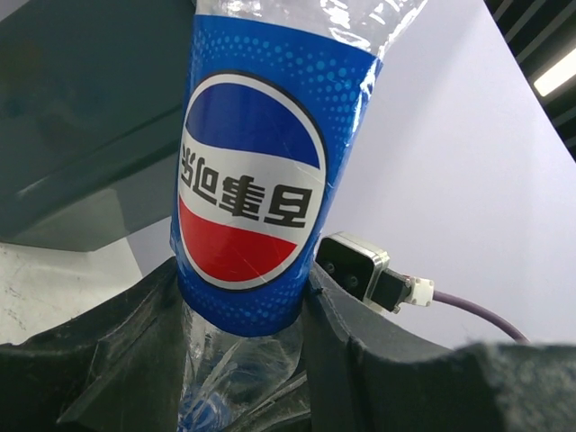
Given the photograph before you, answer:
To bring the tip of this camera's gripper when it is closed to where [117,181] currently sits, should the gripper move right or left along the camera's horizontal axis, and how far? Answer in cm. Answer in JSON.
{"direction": "left", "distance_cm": 17.1}

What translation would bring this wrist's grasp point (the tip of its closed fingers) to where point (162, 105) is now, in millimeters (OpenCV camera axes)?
(-116, -136, 256)

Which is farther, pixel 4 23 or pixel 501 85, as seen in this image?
pixel 501 85

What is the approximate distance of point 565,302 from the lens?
83.3 centimetres

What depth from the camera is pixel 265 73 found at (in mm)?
83

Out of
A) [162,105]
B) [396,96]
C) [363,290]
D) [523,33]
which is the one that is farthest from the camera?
[523,33]

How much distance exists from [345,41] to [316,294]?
0.06m

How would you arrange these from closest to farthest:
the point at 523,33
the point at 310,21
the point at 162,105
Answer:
the point at 310,21 → the point at 162,105 → the point at 523,33

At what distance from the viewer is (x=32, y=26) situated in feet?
1.46

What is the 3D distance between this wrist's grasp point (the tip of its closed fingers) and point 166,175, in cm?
34.1

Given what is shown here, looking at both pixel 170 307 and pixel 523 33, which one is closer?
pixel 170 307

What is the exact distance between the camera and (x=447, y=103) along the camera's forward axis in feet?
2.76

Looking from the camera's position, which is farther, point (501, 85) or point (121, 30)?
point (501, 85)

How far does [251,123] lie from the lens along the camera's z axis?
8.7 cm

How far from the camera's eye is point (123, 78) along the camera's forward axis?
415mm

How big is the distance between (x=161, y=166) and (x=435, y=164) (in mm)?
606

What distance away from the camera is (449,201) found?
0.83 metres

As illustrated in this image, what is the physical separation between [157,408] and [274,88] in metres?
0.08

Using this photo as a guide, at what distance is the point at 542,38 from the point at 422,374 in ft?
5.69

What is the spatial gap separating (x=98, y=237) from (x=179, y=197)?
515 millimetres

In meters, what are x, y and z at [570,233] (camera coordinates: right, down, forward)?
(0.576, 0.036, 0.839)

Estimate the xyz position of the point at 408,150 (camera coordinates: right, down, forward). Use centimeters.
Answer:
(24.8, -13.6, 83.4)

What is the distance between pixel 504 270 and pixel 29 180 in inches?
33.74

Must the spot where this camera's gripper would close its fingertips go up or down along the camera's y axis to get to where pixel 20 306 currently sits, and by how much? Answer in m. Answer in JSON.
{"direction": "down", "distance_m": 0.084}

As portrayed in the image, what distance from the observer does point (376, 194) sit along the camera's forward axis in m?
0.83

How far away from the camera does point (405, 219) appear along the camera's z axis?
82.7cm

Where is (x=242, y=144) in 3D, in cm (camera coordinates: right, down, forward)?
(-1.1, -1.6, 8.9)
